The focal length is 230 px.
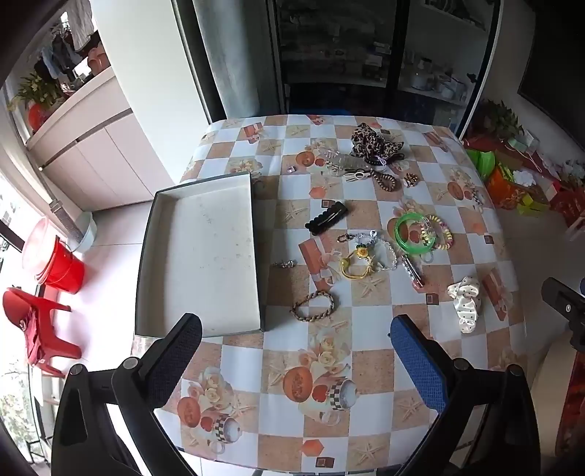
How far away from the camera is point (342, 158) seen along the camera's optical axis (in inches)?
16.33

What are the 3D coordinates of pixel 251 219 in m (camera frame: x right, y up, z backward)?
(-0.069, 0.049, -0.348)

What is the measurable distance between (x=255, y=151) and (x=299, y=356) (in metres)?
0.43

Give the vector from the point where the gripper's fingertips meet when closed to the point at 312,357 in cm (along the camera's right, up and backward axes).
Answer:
(2.3, -11.2, -15.4)

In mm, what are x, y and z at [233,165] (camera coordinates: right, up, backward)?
(-136, 188, -463)

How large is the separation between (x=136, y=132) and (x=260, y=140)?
63.4cm

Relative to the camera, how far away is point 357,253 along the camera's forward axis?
34.2 centimetres

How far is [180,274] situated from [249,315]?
14.0 cm

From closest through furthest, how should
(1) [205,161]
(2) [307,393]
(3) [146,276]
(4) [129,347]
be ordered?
(2) [307,393] → (3) [146,276] → (1) [205,161] → (4) [129,347]

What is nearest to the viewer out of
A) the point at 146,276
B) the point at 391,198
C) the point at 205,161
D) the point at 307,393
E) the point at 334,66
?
the point at 307,393

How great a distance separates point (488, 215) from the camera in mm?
354

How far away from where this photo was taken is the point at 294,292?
1.079 feet

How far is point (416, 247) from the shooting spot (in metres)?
0.34

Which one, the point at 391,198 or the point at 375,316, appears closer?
the point at 375,316

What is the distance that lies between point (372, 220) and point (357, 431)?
1.113 ft

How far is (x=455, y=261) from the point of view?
0.33 meters

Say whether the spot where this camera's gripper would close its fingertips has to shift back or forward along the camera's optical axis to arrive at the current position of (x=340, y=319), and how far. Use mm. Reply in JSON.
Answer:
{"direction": "forward", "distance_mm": 176}

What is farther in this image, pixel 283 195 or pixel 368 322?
pixel 283 195

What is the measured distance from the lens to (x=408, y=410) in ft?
0.76

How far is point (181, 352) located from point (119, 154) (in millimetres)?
1143

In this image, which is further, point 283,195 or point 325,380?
point 283,195

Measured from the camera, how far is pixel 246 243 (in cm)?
36.6

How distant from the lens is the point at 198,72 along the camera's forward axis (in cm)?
42.7

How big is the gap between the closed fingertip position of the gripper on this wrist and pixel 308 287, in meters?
0.20

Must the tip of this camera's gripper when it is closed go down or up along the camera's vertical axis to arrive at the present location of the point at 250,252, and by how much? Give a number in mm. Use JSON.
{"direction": "up", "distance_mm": 32}

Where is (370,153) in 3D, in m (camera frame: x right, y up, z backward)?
(0.157, 0.202, -0.422)

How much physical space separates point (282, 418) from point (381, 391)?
14.1 cm
